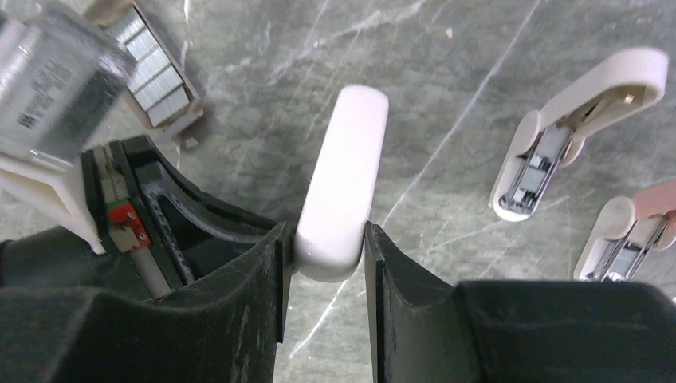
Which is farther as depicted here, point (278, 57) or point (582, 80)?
point (278, 57)

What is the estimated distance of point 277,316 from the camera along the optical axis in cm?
11.7

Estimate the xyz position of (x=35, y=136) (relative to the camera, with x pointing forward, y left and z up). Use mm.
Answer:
(93, 84, 14)

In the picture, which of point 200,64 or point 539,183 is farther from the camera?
point 200,64

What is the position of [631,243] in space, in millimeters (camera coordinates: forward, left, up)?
(196, -165, -31)

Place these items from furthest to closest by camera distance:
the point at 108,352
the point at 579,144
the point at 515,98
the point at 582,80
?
the point at 515,98
the point at 579,144
the point at 582,80
the point at 108,352

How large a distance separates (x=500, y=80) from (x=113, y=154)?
20.5cm

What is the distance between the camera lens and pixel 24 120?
89mm

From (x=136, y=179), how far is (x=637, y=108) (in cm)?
20.8

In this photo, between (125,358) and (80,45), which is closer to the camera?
(125,358)

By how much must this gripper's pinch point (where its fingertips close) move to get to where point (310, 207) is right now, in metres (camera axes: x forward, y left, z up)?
(-0.006, 0.008, 0.011)

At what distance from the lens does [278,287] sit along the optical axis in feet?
0.39

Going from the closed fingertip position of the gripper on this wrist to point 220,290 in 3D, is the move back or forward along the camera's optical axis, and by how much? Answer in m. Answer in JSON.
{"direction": "back", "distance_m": 0.069}

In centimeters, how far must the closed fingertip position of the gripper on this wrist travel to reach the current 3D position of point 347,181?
2.3

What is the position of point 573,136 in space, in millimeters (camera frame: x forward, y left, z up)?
(184, -123, 28)

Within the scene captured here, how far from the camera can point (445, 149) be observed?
216mm

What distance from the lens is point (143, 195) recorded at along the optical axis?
0.13m

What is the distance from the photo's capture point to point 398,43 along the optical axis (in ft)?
0.67

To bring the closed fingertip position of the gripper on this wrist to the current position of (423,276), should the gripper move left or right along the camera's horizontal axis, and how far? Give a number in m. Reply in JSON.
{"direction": "right", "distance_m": 0.026}

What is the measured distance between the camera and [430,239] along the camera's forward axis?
231 mm

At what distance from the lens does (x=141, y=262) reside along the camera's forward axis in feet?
0.43

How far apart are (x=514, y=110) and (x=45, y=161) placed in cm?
22.0

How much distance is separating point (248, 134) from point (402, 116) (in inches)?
3.96

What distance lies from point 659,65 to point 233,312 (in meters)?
0.17

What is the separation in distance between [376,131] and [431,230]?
93mm

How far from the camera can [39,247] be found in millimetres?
130

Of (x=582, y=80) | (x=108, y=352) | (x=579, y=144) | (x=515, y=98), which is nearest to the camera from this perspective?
(x=108, y=352)
